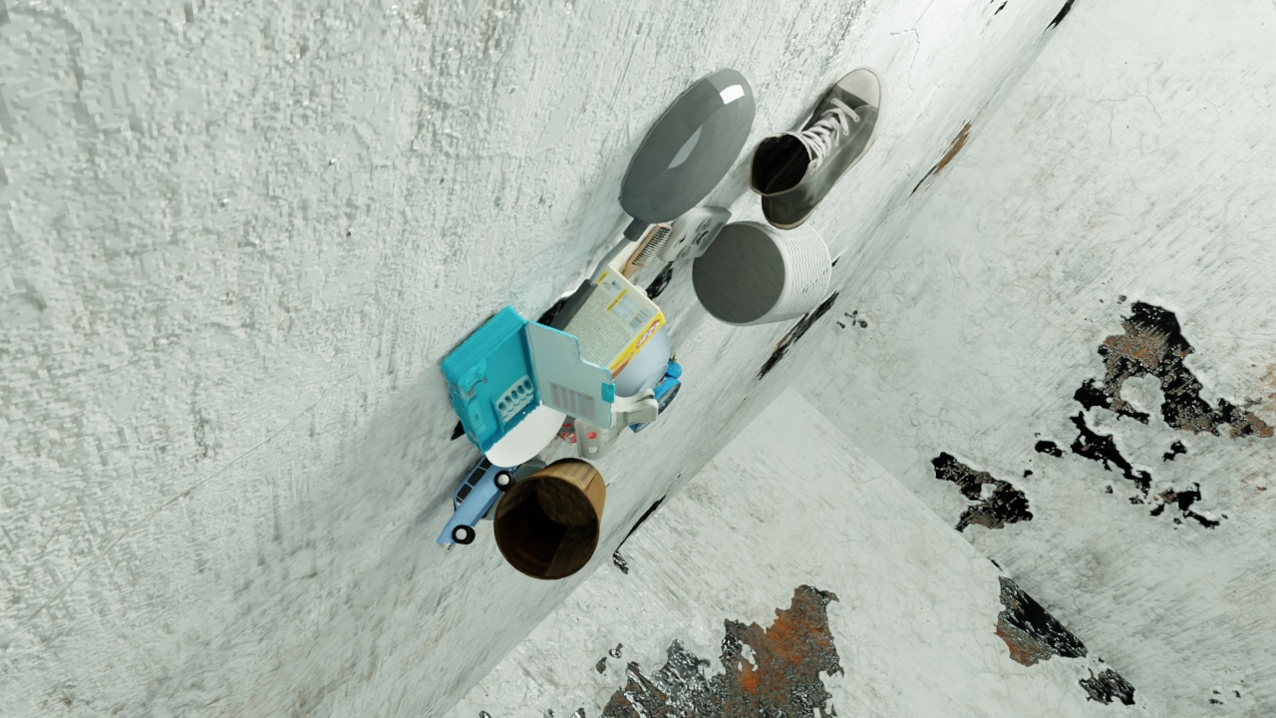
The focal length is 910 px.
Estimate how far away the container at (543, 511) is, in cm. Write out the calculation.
Edge pixels: (555, 461), (555, 579)
Real size ≈ 15.6 cm
Apparent size = 579 - 461 = 118 px
Distance = focal length × real size / apparent size = 910 × 15.6 / 118 = 120.3 cm
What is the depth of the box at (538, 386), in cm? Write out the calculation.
Edge pixels: (464, 431), (611, 373)
Real size ≈ 16.5 cm
Apparent size = √((611 - 464)² + (431 - 373)²) = 158 px
Distance = focal length × real size / apparent size = 910 × 16.5 / 158 = 95.0 cm
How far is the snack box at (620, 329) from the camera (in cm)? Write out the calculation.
Edge pixels: (640, 287), (587, 361)
Real size ≈ 10.3 cm
Apparent size = √((640 - 587)² + (361 - 287)²) = 91 px
Distance = focal length × real size / apparent size = 910 × 10.3 / 91 = 103.0 cm
